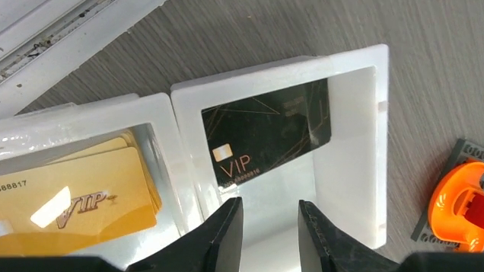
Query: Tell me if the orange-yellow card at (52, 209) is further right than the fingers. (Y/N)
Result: N
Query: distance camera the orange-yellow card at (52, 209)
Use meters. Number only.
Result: 0.175
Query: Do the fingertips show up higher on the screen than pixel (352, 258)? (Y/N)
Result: Y
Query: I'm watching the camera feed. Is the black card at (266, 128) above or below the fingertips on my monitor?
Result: above
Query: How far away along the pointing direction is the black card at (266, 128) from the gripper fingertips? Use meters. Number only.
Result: 0.071
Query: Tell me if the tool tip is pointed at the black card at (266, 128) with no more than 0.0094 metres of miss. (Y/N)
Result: N
